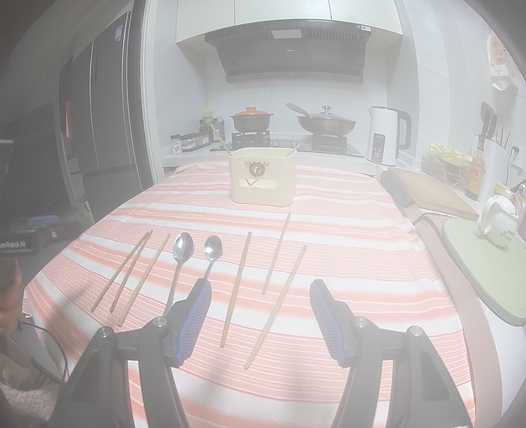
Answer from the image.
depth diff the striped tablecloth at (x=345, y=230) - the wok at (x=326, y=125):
-44.3cm
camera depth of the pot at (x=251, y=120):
97.5cm
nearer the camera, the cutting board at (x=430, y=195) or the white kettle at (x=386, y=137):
The cutting board
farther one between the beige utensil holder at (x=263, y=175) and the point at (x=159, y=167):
The point at (x=159, y=167)
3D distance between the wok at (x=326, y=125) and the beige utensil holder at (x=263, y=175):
59.9cm
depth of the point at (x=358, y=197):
52.9cm
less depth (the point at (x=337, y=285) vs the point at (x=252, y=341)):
The point at (x=252, y=341)
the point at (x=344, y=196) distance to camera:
54.0cm
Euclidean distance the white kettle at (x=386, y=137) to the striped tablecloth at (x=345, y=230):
53.9cm
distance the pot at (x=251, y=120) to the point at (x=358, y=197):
73.5cm
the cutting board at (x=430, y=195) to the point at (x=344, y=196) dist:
25.3cm
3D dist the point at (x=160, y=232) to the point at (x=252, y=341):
32.4cm
